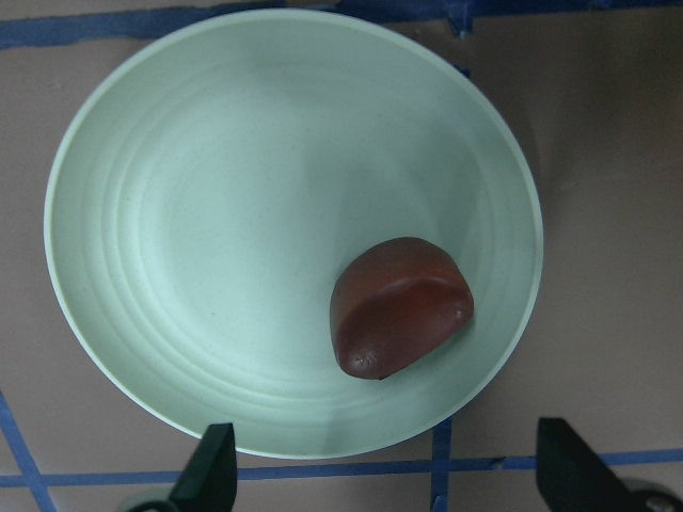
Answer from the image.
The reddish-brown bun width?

About 0.060 meters.

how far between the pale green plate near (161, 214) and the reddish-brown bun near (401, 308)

About 0.111 meters.

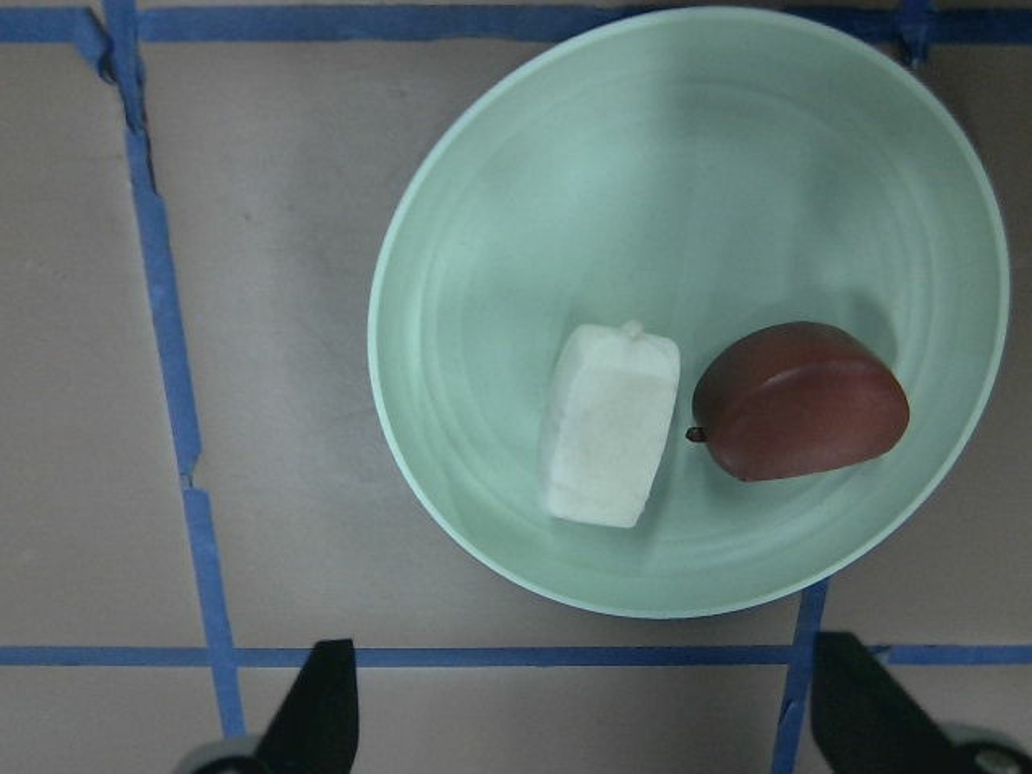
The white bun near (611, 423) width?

About 0.038 meters.

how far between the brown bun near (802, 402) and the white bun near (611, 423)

About 0.059 meters.

